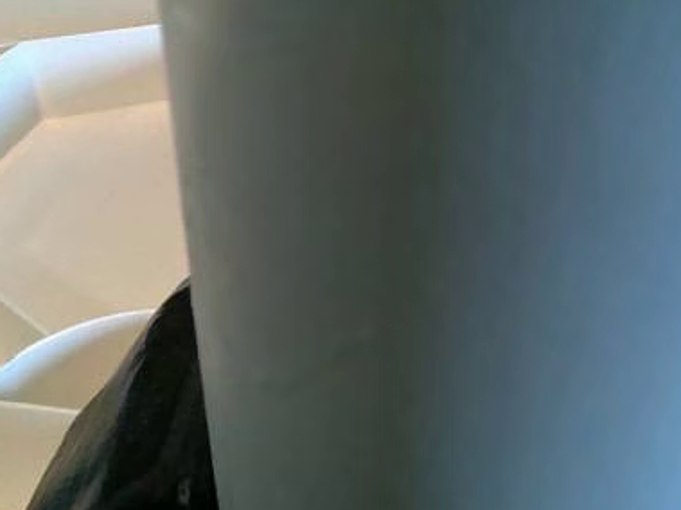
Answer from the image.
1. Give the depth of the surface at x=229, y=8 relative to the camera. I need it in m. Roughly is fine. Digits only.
0.05
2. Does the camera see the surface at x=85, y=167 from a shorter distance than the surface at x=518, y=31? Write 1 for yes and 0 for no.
0
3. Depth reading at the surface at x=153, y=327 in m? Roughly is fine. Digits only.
0.07
